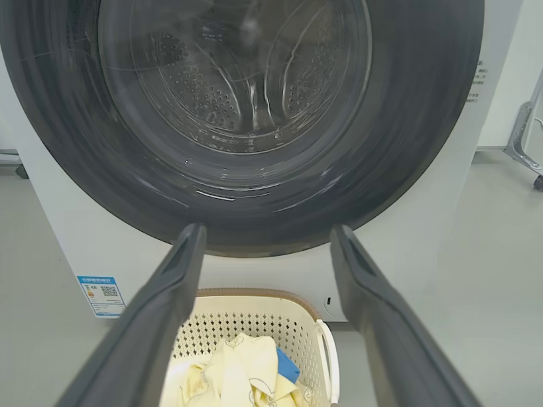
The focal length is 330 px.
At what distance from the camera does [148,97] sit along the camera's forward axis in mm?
387

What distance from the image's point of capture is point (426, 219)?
17.77 inches

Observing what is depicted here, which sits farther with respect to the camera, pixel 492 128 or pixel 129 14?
pixel 492 128

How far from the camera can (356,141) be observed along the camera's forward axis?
1.224 ft

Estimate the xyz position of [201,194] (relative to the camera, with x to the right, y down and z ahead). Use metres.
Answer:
(-0.091, -0.011, 0.422)

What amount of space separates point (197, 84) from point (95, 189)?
183 mm

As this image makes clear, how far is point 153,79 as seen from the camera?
37.9cm

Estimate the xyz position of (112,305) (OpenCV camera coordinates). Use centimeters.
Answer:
(-27.9, 18.0, 57.5)

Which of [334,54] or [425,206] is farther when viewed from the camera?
[425,206]

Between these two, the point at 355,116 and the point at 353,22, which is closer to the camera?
the point at 353,22

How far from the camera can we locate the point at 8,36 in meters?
0.306

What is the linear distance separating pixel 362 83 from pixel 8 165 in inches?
53.18

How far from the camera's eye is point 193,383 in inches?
19.15

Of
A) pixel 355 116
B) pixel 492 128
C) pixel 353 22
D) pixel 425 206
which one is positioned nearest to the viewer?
pixel 353 22

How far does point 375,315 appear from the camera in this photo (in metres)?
0.074

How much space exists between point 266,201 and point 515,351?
20.38 inches

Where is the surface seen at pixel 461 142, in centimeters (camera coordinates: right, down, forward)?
(22.4, -7.2, 38.6)

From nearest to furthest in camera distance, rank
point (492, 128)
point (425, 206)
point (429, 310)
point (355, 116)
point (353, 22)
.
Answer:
point (353, 22)
point (355, 116)
point (425, 206)
point (429, 310)
point (492, 128)

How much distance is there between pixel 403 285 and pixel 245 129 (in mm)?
348

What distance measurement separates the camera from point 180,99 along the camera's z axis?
401 mm

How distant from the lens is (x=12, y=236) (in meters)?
0.840

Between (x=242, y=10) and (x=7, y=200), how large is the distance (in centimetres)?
104.7

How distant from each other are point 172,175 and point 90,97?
0.425 ft
